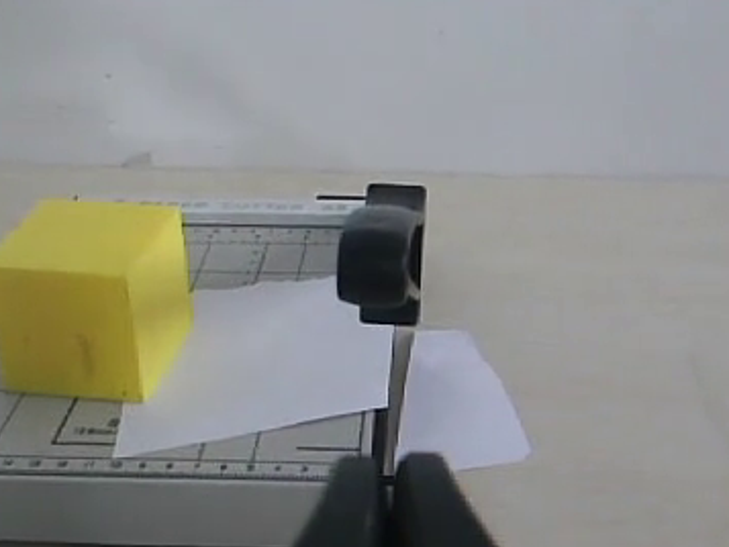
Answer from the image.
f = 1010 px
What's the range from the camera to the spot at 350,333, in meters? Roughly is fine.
0.46 m
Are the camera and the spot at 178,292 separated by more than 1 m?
no
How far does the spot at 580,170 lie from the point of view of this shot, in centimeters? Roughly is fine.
68 cm
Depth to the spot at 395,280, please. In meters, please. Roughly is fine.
0.25 m
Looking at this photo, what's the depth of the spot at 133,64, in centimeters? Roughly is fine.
68 cm
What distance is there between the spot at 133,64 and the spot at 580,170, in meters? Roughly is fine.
0.31 m
